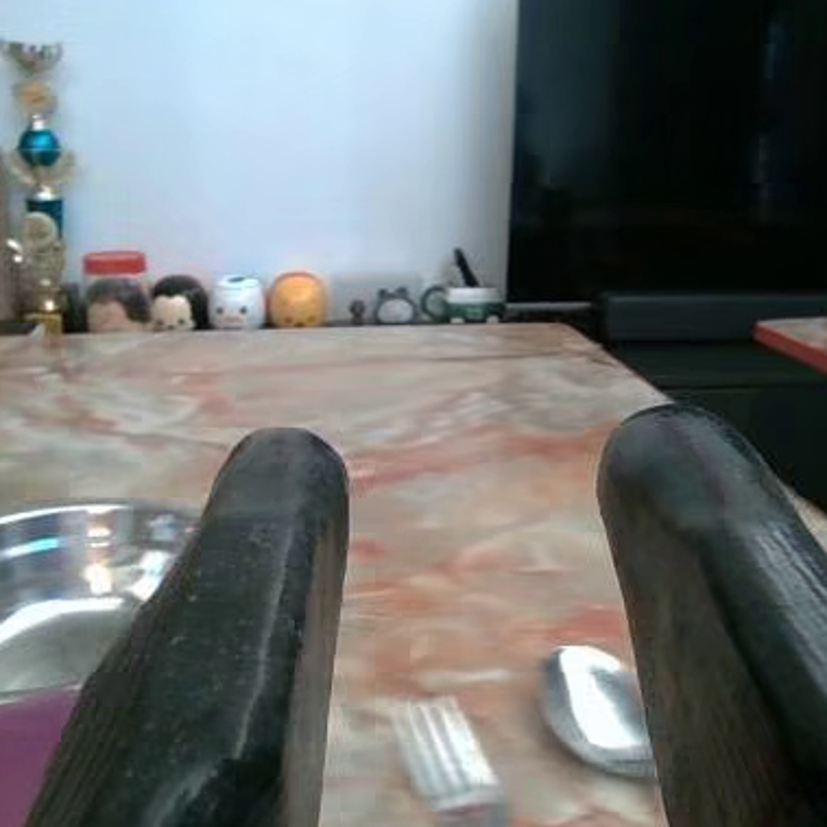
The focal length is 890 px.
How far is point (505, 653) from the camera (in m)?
0.38
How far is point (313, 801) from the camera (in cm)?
7.3
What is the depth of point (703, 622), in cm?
7.2
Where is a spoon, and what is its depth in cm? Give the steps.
Pixel: (592, 705)
Edges: (577, 646), (607, 771)
Apparent size = √((607 − 577)² + (771 − 646)²) = 129 px
Physical size ≈ 4.8 cm
Distance from the camera = focal length × physical size / apparent size = 890 × 4.8 / 129 = 33.1 cm
